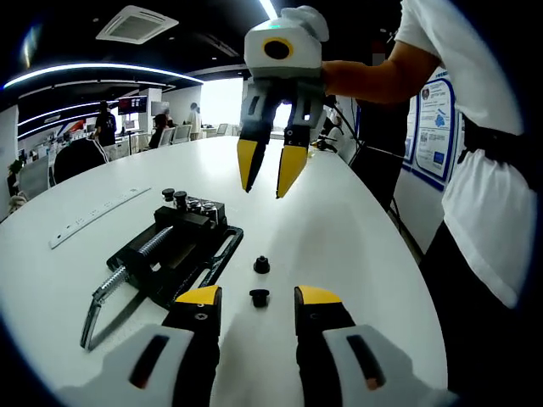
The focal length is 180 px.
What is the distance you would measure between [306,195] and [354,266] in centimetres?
23.5

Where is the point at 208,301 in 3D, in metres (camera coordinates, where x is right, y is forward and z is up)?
(-0.030, 0.085, -0.053)

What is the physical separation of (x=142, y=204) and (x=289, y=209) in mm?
298

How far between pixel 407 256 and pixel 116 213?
53.4 centimetres

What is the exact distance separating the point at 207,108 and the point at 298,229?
6.554 meters

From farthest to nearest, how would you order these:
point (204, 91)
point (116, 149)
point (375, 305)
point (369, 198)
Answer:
point (204, 91)
point (116, 149)
point (369, 198)
point (375, 305)

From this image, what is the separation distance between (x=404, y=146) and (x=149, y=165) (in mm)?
1227

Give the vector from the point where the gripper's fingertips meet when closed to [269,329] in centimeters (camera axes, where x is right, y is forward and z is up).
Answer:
(0.2, 1.1, -4.8)

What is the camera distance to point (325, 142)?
52.89 inches

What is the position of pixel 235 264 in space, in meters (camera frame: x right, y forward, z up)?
(-0.033, 0.199, -0.069)

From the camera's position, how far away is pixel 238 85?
4993mm

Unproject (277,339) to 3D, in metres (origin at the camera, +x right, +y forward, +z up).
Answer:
(0.011, 0.118, -0.112)

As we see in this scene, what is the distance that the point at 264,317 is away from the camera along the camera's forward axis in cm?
13.8

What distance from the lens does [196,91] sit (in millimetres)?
5219

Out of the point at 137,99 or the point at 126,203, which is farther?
the point at 137,99

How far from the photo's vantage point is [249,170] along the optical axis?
0.161m

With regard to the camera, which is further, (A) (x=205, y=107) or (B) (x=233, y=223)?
(A) (x=205, y=107)

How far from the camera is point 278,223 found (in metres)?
0.290

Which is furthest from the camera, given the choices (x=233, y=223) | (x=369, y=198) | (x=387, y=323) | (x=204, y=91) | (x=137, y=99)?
(x=204, y=91)

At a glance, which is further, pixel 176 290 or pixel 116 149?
pixel 116 149

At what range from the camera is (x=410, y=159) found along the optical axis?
1.719 m

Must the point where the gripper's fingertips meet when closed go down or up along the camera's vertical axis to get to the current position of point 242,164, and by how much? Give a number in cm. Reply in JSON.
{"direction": "up", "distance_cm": 9.6}

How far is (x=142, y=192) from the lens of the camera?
1.167 feet

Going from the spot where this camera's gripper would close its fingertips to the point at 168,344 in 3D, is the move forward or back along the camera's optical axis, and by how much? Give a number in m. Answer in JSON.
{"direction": "back", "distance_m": 0.073}

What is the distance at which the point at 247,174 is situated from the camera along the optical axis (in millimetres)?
161

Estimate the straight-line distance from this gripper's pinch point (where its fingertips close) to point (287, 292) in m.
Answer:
0.063

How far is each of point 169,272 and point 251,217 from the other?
177mm
